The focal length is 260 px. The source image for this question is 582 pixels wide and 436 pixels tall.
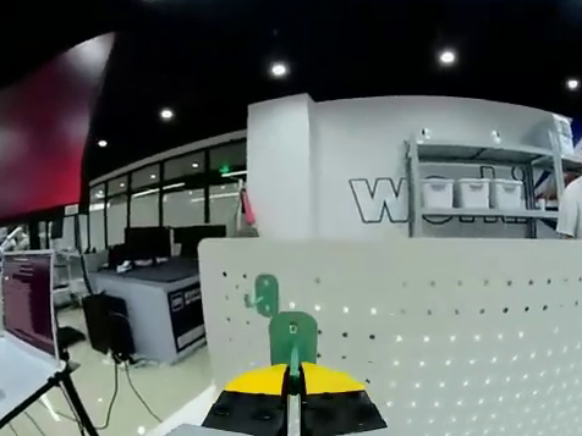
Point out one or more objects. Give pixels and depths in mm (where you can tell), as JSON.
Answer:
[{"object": "mounted hook", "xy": [262, 294], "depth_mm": 251}, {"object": "tripod", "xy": [82, 410]}]

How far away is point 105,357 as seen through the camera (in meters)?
1.71

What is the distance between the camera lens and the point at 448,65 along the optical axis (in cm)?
207.2

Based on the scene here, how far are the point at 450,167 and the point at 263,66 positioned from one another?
227.0 cm

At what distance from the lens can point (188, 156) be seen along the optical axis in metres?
3.96

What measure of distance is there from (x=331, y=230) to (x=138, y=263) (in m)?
2.11

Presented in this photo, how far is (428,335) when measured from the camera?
0.623ft

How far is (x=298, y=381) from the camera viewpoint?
97mm

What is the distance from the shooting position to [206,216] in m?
3.77

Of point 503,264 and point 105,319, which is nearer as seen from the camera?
point 503,264

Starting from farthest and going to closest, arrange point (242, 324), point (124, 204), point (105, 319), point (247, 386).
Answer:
point (124, 204), point (105, 319), point (242, 324), point (247, 386)

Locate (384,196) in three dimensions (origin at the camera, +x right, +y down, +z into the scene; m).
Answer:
(0.950, -0.238, 2.517)

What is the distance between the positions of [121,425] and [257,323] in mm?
1704

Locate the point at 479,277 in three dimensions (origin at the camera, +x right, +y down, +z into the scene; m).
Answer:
(0.163, 0.047, 0.175)

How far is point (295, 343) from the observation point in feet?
0.40

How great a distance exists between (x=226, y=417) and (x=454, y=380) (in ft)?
0.77

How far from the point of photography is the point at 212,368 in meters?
0.28

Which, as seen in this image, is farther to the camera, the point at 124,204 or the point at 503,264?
the point at 124,204
